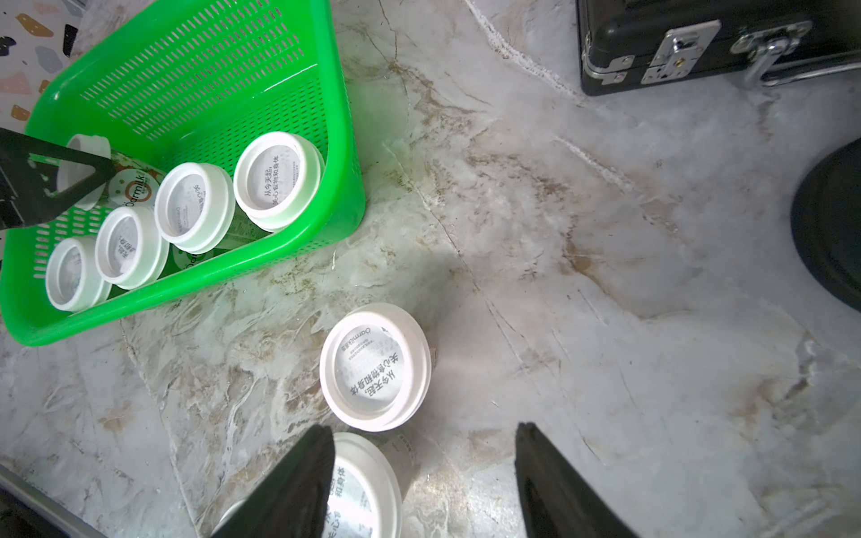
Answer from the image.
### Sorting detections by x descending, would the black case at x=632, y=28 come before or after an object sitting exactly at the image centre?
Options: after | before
before

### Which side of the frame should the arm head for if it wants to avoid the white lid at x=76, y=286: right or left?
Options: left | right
right

